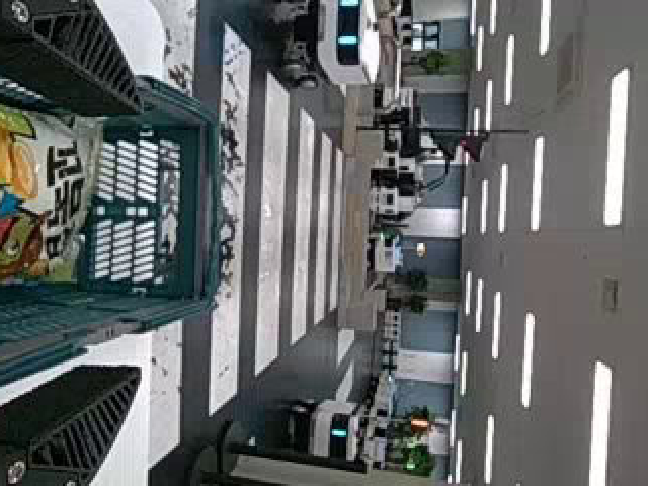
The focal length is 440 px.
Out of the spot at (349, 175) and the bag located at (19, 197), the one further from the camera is the spot at (349, 175).
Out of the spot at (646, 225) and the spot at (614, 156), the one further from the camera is the spot at (614, 156).
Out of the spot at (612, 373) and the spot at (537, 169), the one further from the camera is the spot at (537, 169).
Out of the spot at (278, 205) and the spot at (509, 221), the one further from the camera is the spot at (509, 221).
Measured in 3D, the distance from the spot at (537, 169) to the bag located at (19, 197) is 6.48 m.
